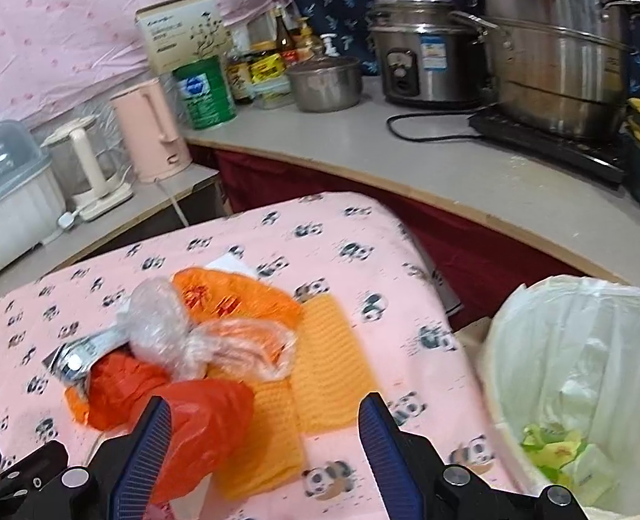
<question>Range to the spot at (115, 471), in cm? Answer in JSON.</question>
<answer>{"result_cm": 6.8}</answer>
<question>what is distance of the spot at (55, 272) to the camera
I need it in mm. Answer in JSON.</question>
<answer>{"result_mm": 545}</answer>
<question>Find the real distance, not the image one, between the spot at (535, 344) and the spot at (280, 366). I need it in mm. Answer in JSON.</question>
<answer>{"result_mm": 281}</answer>
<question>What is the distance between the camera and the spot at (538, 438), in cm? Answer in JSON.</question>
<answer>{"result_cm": 39.1}</answer>
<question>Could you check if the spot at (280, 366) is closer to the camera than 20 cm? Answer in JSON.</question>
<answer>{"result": false}</answer>
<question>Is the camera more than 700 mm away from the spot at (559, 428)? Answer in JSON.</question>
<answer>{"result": false}</answer>
